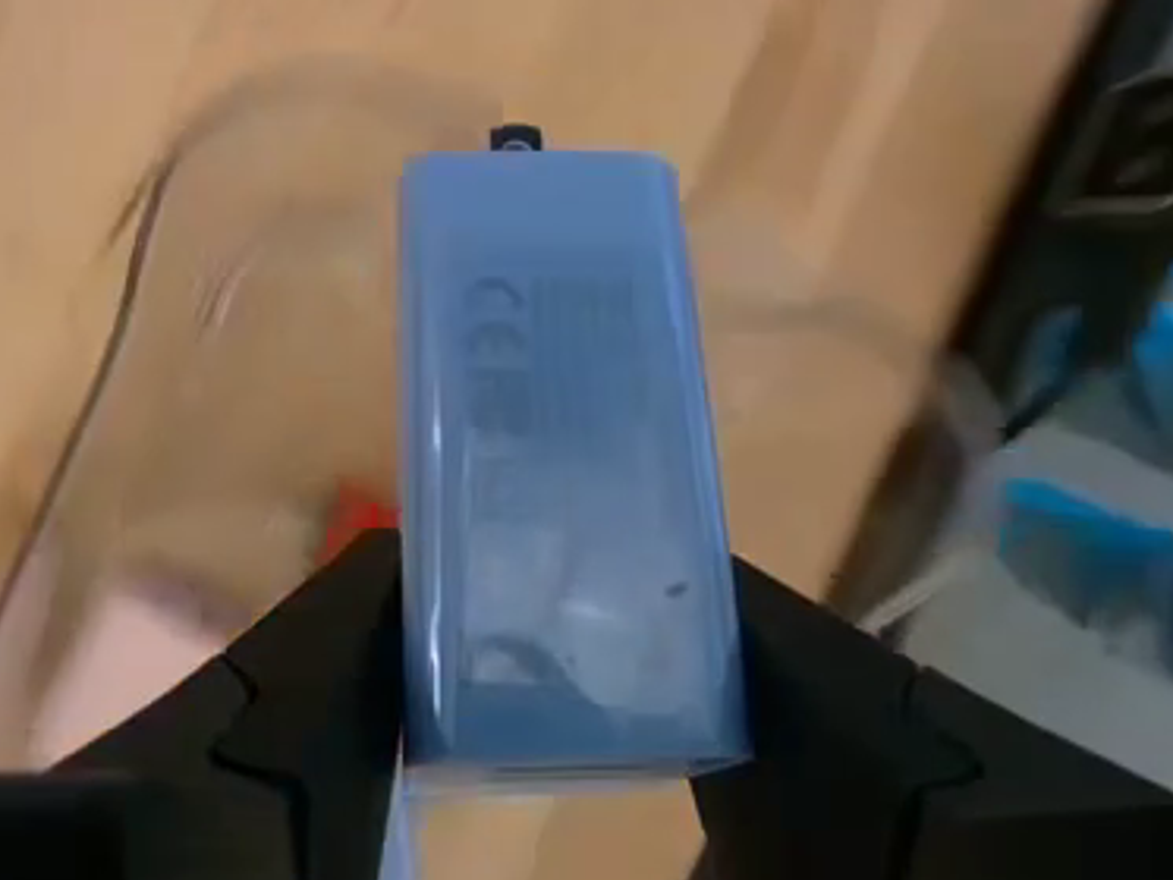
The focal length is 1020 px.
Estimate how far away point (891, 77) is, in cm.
30.3
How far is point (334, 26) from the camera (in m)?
0.272
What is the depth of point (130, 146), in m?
0.265
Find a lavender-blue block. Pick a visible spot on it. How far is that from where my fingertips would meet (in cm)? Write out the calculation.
Where the fingertips would meet: pixel (531, 578), depth: about 11.0 cm
Lavender-blue block: pixel (555, 454), depth: about 8.5 cm
Forward = object depth - fingertip depth = 8.5 - 11.0 = -2.5 cm
Right of the fingertips: about 0.0 cm
Down from the fingertips: about -1.5 cm
Distance = sqrt(forward^2 + right^2 + down^2) = sqrt((-2.5)^2 + 0.0^2 + (-1.5)^2) = 2.9 cm
